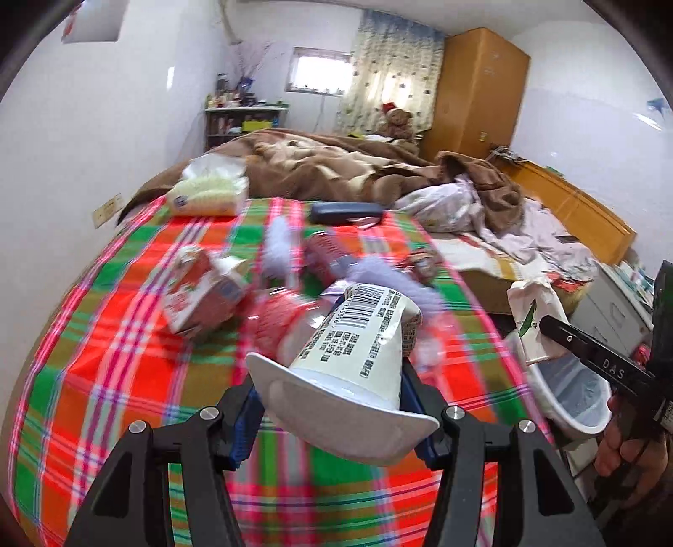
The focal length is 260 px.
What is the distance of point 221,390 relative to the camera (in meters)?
0.188

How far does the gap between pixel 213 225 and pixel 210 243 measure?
0.059 meters

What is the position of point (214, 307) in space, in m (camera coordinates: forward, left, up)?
(0.206, 0.102, -0.011)

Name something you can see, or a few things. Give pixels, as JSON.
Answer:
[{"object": "white yogurt cup", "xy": [358, 349]}]

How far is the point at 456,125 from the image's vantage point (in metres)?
1.669

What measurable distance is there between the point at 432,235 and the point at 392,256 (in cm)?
44.6

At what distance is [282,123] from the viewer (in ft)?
6.638

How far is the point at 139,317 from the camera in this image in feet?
0.714

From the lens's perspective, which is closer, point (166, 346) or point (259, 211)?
point (166, 346)

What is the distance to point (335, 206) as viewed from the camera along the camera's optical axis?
17.55 inches

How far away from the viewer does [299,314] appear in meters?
0.185

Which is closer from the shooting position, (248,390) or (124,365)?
(248,390)

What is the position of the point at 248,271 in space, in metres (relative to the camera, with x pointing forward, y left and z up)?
(0.308, 0.106, 0.030)

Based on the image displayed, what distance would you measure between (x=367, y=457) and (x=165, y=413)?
17.2cm

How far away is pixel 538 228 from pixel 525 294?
1244 mm

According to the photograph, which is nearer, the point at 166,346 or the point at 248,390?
the point at 248,390

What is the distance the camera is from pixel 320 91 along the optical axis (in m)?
2.022

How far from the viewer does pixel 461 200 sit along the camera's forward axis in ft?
2.567
